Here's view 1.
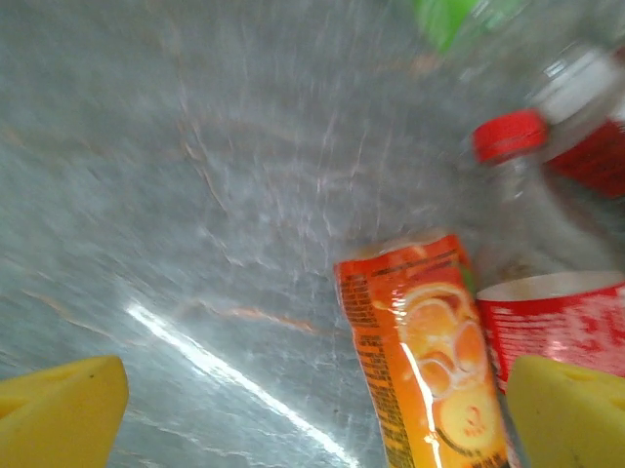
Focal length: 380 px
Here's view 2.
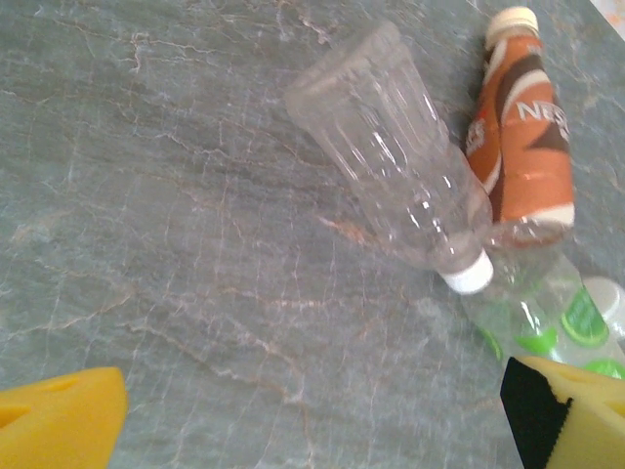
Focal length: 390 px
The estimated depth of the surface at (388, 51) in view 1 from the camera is 224 millimetres.
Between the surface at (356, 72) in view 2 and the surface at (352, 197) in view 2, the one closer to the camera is the surface at (356, 72) in view 2.
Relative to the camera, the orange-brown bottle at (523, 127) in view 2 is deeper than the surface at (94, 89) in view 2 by 32 millimetres.
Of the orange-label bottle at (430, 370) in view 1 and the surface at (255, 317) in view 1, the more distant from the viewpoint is the surface at (255, 317) in view 1.
